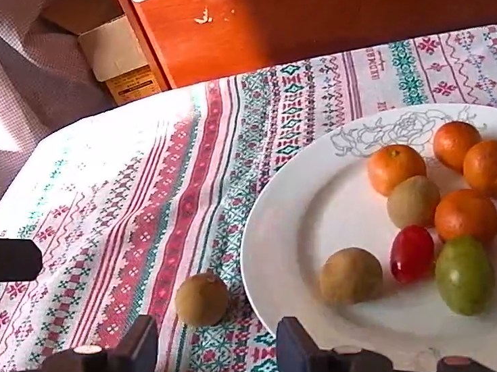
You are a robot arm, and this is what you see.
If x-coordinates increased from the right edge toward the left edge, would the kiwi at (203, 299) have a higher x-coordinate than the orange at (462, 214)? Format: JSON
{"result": "yes"}

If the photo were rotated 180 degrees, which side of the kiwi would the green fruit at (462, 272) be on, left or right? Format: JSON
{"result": "left"}

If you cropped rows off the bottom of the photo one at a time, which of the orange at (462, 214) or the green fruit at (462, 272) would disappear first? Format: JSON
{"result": "the green fruit"}

